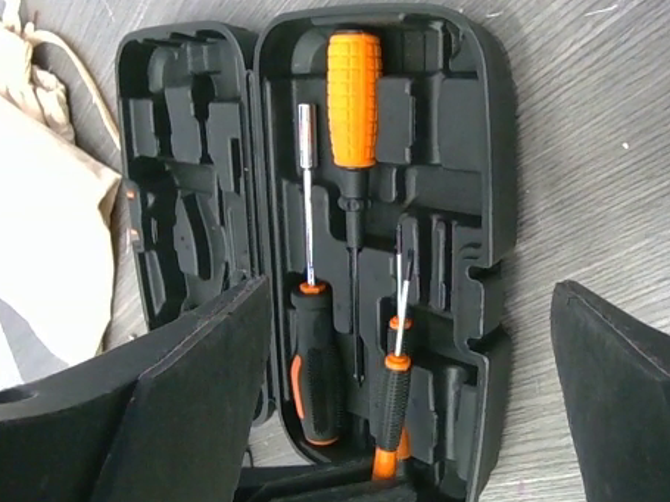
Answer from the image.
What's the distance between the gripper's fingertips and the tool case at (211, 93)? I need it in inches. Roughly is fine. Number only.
10

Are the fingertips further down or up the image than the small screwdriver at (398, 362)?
Up

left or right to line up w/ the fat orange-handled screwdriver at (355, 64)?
left

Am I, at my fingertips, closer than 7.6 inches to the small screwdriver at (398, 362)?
Yes

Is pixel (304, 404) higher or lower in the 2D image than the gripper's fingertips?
Lower

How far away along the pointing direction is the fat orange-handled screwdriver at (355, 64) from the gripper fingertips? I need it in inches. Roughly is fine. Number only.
6

